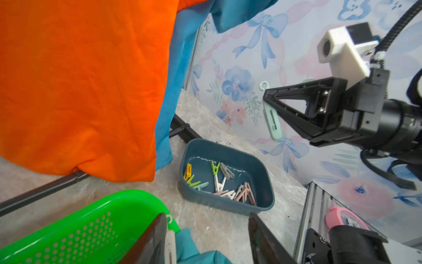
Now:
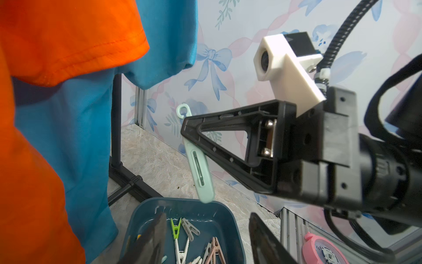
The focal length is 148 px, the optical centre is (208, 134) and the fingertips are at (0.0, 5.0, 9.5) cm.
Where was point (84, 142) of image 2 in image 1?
[177, 66]
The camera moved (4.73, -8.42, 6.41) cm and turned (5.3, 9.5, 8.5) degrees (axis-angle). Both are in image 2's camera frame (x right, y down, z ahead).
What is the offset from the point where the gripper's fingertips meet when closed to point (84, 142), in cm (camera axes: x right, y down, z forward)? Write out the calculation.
Same point in image 1: (177, 66)
Lens distortion: small
Without the rotation = (177, 66) rotated by (-5.3, -9.5, -8.5) degrees = (143, 86)
Shift in x = 143 - 84 = 59 px
Pixels from centre = 143 - 208 = -65 px
Depth = (focal length × move right - pixels from centre × move ahead) / shift = (148 × 4.73 - (-65) × 6.41) / 59 = (700.04 - (-416.65)) / 59 = 1116.69 / 59 = 18.9 cm
Right of the camera = (x - centre x) × depth / focal length = (84 - 208) × 18.9 / 148 = -15.8 cm
Down from the camera = (y - centre y) × depth / focal length = (142 - 134) × 18.9 / 148 = 1.0 cm
From the fingertips = (right, down, depth) - fingertips = (-15.8, 1.0, 18.9) - (0.0, 5.0, 9.5) = (-15.8, -4.0, 9.4) cm
Between the fingers? no
